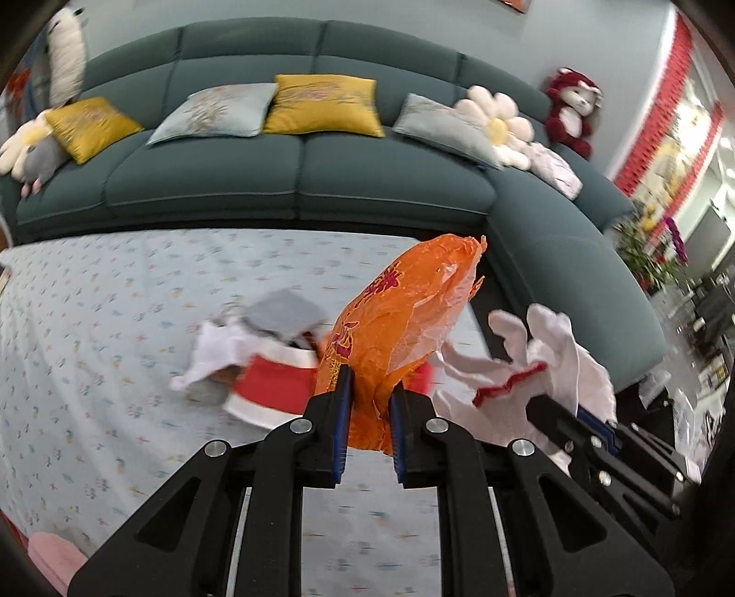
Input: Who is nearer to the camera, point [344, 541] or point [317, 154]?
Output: Closer: point [344, 541]
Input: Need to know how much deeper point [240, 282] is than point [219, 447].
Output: Close to 12.2 in.
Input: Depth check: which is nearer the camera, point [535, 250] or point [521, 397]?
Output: The nearer one is point [521, 397].
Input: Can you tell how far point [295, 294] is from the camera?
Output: The camera is 14.8 in from point [295, 294].
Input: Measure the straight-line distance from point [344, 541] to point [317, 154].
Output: Around 36.1 in.
